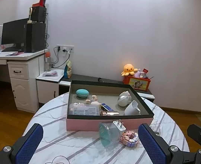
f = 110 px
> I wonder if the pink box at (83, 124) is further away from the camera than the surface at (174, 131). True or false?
False.
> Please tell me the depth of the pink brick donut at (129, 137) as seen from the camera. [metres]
0.287 metres.
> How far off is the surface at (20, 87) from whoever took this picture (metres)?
1.074 metres.
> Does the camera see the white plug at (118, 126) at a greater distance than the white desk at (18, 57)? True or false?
False.
